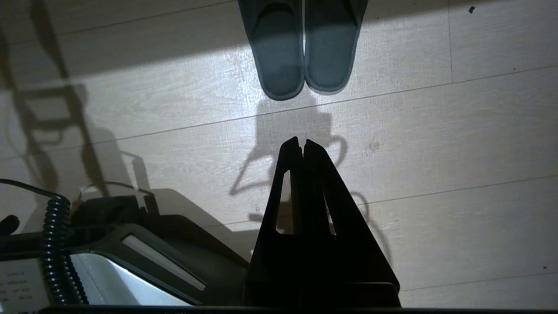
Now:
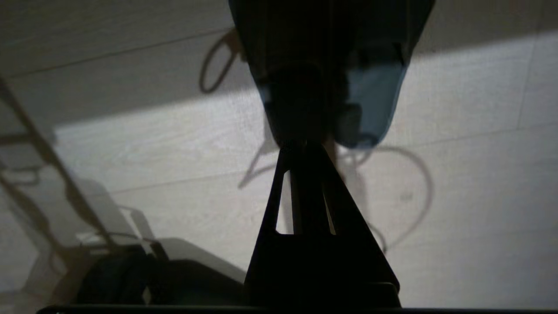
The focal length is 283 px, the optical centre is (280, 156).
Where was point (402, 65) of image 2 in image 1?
[355, 27]
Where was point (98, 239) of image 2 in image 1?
[96, 190]
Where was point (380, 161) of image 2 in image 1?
[348, 109]
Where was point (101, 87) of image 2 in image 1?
[130, 43]
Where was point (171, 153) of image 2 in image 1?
[177, 101]
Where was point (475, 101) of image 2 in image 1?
[416, 59]
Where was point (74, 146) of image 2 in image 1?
[97, 93]
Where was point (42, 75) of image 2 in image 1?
[88, 33]
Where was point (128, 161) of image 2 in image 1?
[140, 108]
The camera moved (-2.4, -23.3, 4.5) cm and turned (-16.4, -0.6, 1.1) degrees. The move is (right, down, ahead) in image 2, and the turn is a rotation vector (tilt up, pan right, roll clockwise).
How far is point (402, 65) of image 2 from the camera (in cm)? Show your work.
In image 1: (355, 27)
Lens distortion: small
With the camera's turn undone = (355, 27) rotated by (16.4, 0.6, -1.1) degrees = (370, -92)
Shift in y = -92 - 65 = -157 px
Pixels from centre = -92 - 156 = -248 px
Depth = (focal length * move down - pixels from centre * move ahead) / shift = (283 * (-23.3) - (-248) * 4.5) / (-157) = (-6593.9 - (-1116)) / (-157) = -5477.9 / (-157) = 34.9 cm
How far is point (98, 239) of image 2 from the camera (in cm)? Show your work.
In image 1: (96, 190)
Lens distortion: small
With the camera's turn undone = (96, 190) rotated by (16.4, 0.6, -1.1) degrees = (99, 112)
Shift in y = 112 - 239 = -127 px
Pixels from centre = 112 - 156 = -44 px
Depth = (focal length * move down - pixels from centre * move ahead) / shift = (283 * (-23.3) - (-44) * 4.5) / (-127) = (-6593.9 - (-198)) / (-127) = -6395.9 / (-127) = 50.4 cm
